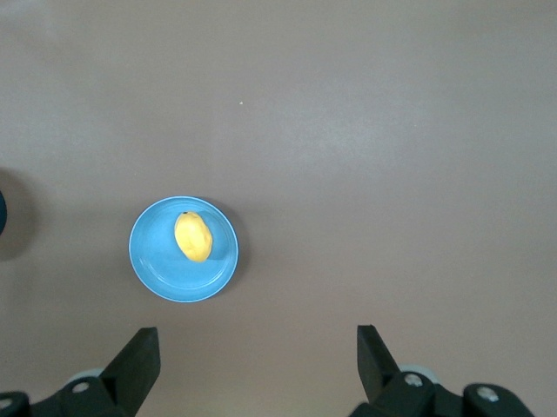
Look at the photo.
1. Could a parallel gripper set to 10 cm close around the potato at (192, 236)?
Yes
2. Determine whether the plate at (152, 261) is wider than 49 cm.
No
